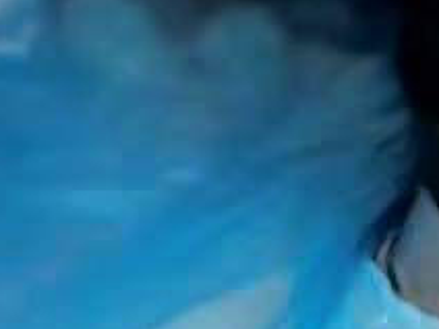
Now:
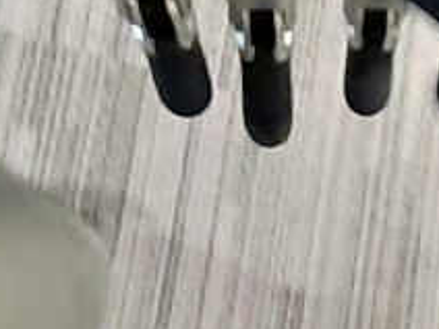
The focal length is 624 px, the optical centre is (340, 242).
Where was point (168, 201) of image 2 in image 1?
hidden
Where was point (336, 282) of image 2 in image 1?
hidden
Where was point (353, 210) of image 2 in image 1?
hidden
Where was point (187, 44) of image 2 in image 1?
moved
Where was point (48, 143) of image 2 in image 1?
hidden
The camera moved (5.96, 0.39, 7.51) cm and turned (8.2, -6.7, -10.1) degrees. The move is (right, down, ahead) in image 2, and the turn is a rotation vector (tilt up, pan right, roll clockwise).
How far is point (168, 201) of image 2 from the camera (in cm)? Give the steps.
Same point in image 1: hidden, so can't triangulate
Depth: about 52.4 cm
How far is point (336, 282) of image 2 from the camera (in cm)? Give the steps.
Same point in image 1: hidden, so can't triangulate
Depth: about 57.4 cm
